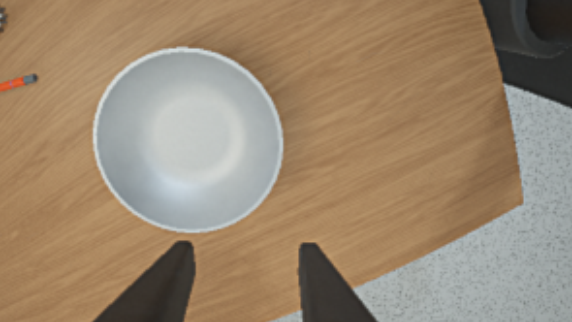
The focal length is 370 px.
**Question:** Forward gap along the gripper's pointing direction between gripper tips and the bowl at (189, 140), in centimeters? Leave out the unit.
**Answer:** 17.6

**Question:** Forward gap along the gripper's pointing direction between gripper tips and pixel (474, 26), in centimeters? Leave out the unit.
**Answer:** 18.5

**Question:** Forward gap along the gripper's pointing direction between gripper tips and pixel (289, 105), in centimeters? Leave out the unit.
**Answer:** 18.2

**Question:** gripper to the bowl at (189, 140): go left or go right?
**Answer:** left

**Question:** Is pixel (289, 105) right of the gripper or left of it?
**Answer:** right

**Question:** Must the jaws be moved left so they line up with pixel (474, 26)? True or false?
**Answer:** False

